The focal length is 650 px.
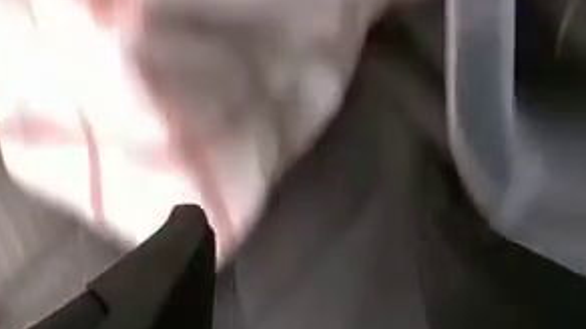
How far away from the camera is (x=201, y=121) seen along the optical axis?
0.181 metres

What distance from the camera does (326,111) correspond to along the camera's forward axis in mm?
197

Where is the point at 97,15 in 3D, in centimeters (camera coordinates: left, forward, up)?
(5.2, 16.8, 4.0)

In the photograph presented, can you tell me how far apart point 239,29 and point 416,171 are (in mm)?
86

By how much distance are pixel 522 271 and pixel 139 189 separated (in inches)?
5.49

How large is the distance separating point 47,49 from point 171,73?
43mm

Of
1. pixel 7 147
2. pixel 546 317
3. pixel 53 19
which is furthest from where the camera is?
pixel 7 147

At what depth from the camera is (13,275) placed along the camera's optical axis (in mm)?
230

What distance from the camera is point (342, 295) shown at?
0.243 metres

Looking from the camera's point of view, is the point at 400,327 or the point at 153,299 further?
the point at 400,327

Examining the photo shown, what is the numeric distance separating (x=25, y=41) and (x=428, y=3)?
12.7 centimetres

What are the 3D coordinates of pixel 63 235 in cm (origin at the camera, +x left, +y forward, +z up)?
(8.6, 24.1, -2.7)

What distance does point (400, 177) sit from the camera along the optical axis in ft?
0.753

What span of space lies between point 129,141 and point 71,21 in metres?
0.038

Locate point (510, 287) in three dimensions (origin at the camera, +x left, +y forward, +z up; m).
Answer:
(-0.025, 0.077, -0.014)

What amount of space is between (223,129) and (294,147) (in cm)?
2.4

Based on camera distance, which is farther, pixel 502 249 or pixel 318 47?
pixel 318 47

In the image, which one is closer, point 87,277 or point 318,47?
point 318,47

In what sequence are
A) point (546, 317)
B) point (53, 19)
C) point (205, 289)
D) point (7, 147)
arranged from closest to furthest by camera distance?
1. point (546, 317)
2. point (205, 289)
3. point (53, 19)
4. point (7, 147)

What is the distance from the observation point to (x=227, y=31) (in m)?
0.175

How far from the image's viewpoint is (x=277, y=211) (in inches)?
9.28

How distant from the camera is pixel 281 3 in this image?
0.178 meters

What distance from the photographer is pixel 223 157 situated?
18.7cm
